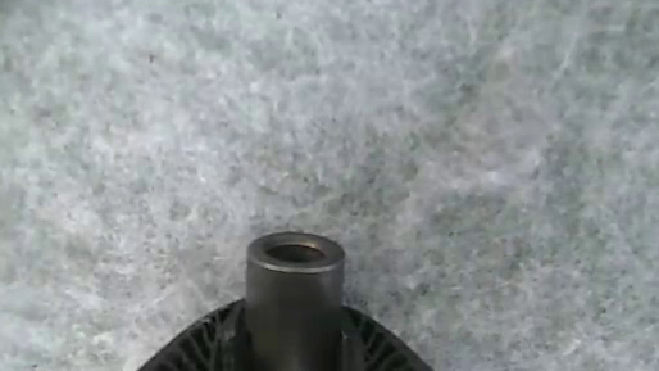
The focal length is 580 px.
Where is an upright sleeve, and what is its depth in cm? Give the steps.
Location: (295, 285)
Opposite edges: (246, 329), (340, 333)
Size in pixels = √((340 − 246)² + (333 − 329)²) = 94 px
True size ≈ 1.8 cm
Depth = focal length × true size ÷ size in pixels = 580 × 1.8 ÷ 94 = 11.1 cm
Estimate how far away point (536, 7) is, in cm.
11.5
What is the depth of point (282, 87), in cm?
11.9
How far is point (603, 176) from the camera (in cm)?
12.4
